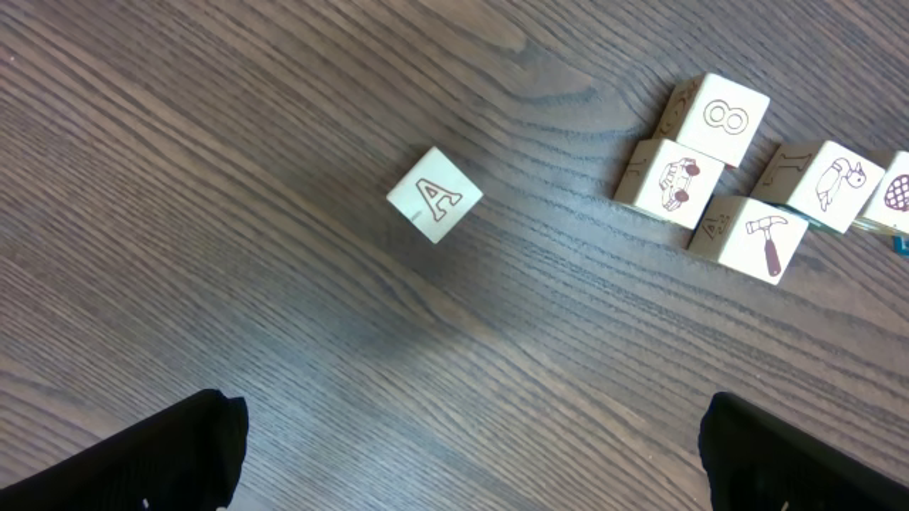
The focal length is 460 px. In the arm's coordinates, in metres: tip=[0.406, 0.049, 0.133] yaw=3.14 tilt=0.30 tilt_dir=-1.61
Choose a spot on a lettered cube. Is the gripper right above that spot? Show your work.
Lettered cube: at (433, 196)
Spot straight below the gripper: (451, 282)
Error right in the image ≈ -0.008 m
Error up in the image ≈ 0.043 m
Image right, in the arm's axes = (cos(yaw), sin(yaw)) = (cos(3.14), sin(3.14)) = (-1.000, 0.002)
Image up, in the arm's axes = (-sin(yaw), cos(yaw)) = (-0.002, -1.000)
Move = error right * image right + error up * image up = -0.008 * (-1.000, 0.002) + 0.043 * (-0.002, -1.000) = (0.008, -0.043) m
New position = tip + move = (0.406, 0.049) + (0.008, -0.043) = (0.414, 0.006) m
Length of the move = sqrt(0.008^2 + (-0.043)^2) = 0.044 m
Lined up (within 0.02 m)? 0.044 >= 0.02, so no
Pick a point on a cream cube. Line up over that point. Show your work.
Cream cube: at (818, 179)
Spot straight below the gripper: (451, 282)
Error right in the image ≈ 0.155 m
Error up in the image ≈ 0.052 m
Image right, in the arm's axes = (cos(yaw), sin(yaw)) = (cos(3.14), sin(3.14)) = (-1.000, 0.002)
Image up, in the arm's axes = (-sin(yaw), cos(yaw)) = (-0.002, -1.000)
Move = error right * image right + error up * image up = 0.155 * (-1.000, 0.002) + 0.052 * (-0.002, -1.000) = (-0.155, -0.052) m
New position = tip + move = (0.406, 0.049) + (-0.155, -0.052) = (0.251, -0.003) m
Length of the move = sqrt((-0.155)^2 + (-0.052)^2) = 0.163 m
Lined up already (within 0.02 m)? 0.163 >= 0.02, so no
